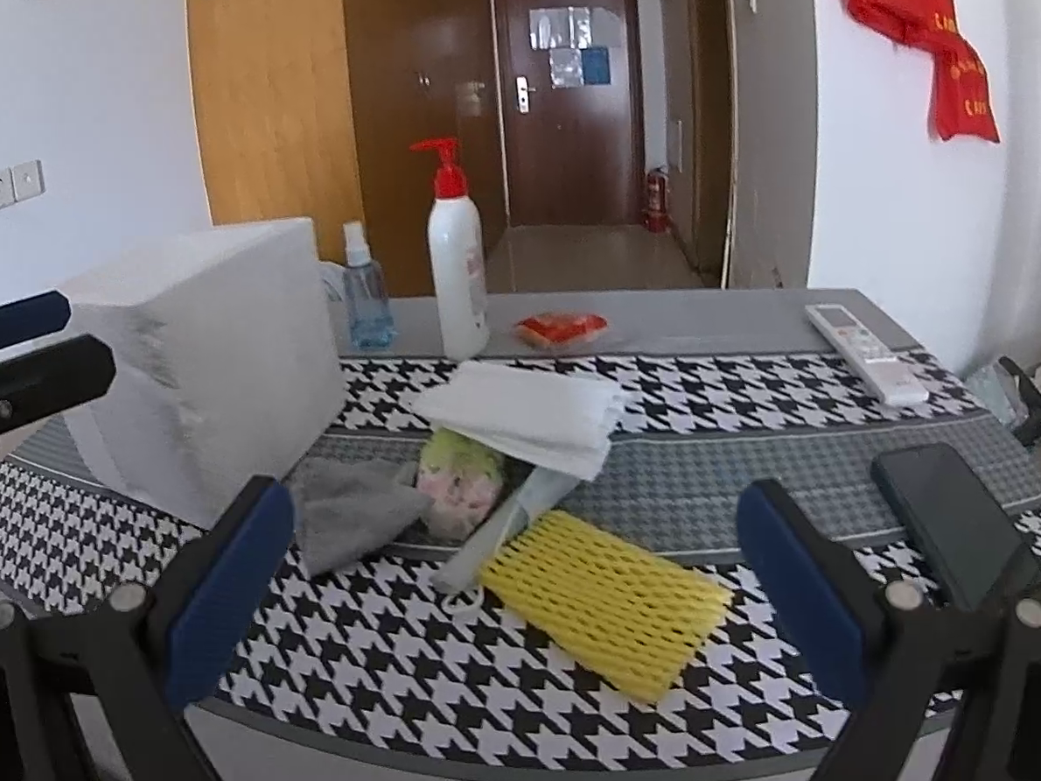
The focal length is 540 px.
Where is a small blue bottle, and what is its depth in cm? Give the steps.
Position in the image: (364, 286)
Endpoints: (358, 221), (374, 348)
Apparent size = √((374 - 358)² + (348 - 221)²) = 128 px
Actual size ≈ 12.9 cm
Distance from the camera = focal length · actual size / apparent size = 540 · 12.9 / 128 = 54.4 cm
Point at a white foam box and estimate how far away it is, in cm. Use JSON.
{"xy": [228, 385], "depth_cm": 29.2}
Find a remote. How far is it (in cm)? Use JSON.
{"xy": [869, 357], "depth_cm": 39.4}
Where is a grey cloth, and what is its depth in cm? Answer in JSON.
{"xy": [354, 507], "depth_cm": 28.6}
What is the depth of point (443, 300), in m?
0.476
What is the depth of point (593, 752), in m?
0.166
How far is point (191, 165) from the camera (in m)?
1.469
